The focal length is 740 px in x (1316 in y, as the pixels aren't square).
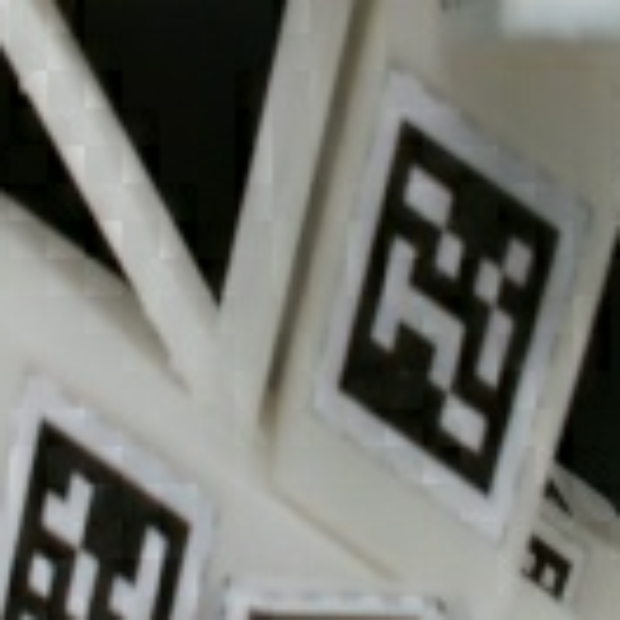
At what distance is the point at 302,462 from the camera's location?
3.52 inches

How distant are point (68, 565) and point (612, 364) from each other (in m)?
0.147

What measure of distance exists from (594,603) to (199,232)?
0.104 m

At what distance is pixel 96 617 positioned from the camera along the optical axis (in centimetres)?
9.1

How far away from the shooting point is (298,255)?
0.096 m

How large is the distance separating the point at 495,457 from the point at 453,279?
1.3cm

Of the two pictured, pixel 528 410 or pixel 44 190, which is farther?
pixel 44 190

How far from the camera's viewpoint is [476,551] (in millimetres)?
91

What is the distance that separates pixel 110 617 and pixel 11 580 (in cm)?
1.2

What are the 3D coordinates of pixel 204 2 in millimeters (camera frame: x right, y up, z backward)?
(-25, 41, -179)

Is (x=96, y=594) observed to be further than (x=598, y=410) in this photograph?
No

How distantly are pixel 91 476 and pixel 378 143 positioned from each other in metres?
0.041

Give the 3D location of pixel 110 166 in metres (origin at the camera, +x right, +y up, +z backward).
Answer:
(-0.025, 0.010, -0.094)

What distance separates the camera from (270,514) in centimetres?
9.0

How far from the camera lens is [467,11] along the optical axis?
72 mm

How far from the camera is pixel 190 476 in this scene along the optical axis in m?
0.089

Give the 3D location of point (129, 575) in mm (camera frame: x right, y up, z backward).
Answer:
(-22, -19, -91)

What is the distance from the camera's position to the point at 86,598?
91mm

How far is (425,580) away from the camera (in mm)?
91

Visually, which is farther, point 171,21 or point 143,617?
point 171,21

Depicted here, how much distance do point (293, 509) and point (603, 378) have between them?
0.127 m
